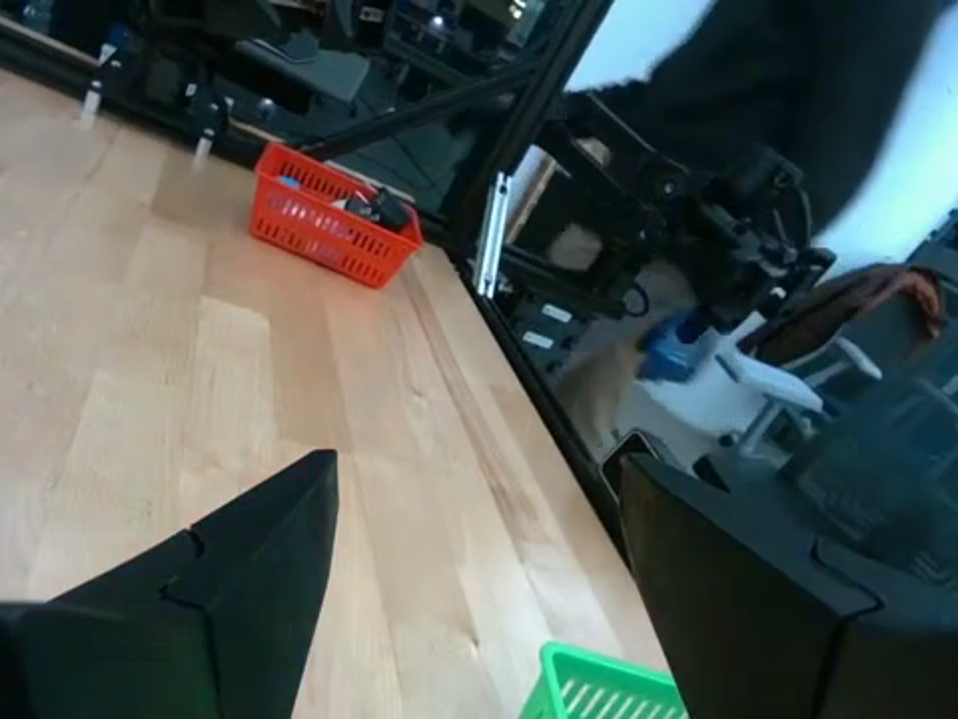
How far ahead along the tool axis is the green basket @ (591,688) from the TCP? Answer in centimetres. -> 9.1 centimetres.
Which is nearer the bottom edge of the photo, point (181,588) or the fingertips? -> Point (181,588).
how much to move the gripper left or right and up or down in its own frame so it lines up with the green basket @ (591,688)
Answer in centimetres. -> 5.6 centimetres right and 14.3 centimetres down.
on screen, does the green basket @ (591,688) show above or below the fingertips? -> Below.
